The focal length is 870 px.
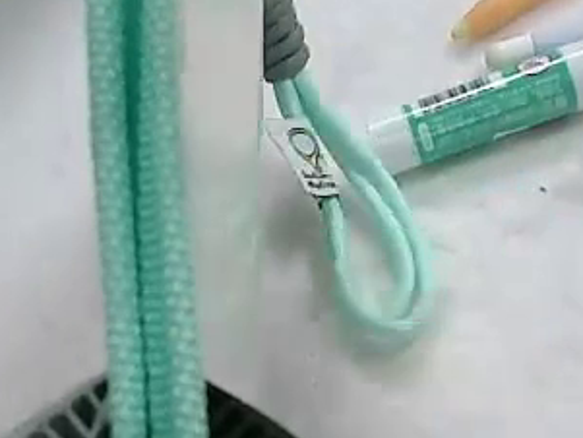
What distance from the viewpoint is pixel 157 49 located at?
0.340ft

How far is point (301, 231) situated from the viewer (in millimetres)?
285

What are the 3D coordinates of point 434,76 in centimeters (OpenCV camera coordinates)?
(4.8, -4.8, 30.7)

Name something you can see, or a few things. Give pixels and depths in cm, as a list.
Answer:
- green-and-white marker (506, 99): 26.9 cm

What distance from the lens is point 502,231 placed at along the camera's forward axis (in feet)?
0.861

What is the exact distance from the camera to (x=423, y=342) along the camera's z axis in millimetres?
249

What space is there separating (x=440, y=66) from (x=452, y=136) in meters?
0.047

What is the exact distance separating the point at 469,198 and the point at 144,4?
7.24 inches

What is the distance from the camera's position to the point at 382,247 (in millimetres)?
271

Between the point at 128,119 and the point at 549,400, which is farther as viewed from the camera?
the point at 549,400

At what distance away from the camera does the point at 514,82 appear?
0.270m

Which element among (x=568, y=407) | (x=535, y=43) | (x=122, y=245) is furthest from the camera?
(x=535, y=43)

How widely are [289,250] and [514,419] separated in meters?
0.088

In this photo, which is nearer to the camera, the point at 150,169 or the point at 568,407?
the point at 150,169

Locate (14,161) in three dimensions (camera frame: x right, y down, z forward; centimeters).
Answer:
(-11.5, -2.4, 35.5)

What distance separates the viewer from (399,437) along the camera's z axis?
0.235 meters

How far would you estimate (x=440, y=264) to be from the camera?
0.262m
